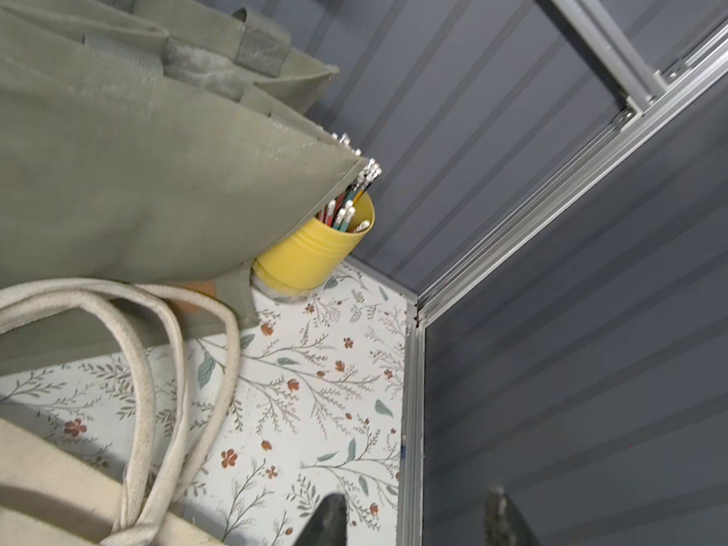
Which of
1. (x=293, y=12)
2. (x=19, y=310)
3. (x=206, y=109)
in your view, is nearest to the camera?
(x=206, y=109)

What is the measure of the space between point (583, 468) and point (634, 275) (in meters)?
0.20

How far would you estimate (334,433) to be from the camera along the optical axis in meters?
0.49

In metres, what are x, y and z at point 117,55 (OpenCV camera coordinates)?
(-0.136, -0.114, 0.253)

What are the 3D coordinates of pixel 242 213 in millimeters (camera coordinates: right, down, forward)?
(-104, -48, 373)

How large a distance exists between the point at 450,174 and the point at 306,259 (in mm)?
250

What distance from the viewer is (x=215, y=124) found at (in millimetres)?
297

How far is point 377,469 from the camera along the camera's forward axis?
48.8cm

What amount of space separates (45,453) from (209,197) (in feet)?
0.70

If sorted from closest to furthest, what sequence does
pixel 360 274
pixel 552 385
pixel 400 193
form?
pixel 552 385 → pixel 400 193 → pixel 360 274

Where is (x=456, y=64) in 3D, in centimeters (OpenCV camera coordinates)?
(11.6, -23.7, 48.5)

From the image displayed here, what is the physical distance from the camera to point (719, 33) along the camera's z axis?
40.5cm

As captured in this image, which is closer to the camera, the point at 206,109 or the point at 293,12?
the point at 206,109

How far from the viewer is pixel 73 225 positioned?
1.124 ft

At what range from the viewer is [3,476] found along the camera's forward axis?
1.023 ft

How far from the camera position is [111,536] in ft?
1.01

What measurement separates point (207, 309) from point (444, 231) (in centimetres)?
36.8

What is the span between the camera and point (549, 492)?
384 millimetres

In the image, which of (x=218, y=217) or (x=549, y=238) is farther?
(x=549, y=238)

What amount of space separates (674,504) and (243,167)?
1.398 feet

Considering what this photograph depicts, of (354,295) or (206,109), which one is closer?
(206,109)

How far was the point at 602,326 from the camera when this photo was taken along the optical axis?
411 mm

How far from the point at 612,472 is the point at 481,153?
40.1 centimetres
